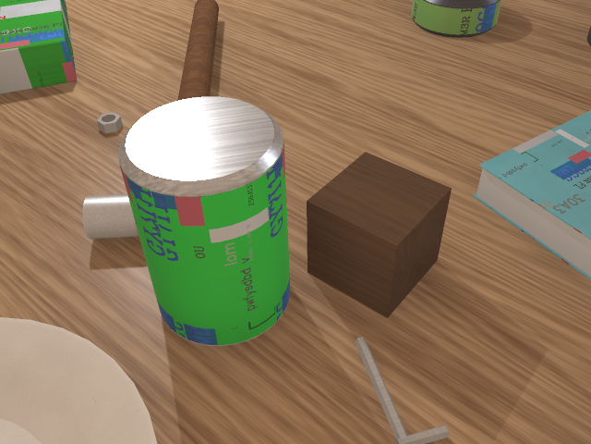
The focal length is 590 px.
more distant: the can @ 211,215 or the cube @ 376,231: The cube
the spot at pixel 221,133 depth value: 26 centimeters
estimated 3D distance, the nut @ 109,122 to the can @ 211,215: 25 centimeters
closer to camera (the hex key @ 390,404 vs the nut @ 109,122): The hex key
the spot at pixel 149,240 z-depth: 27 centimeters
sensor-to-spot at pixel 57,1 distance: 56 centimeters
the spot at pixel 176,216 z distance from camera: 25 centimeters
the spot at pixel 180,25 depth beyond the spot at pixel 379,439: 34 centimeters
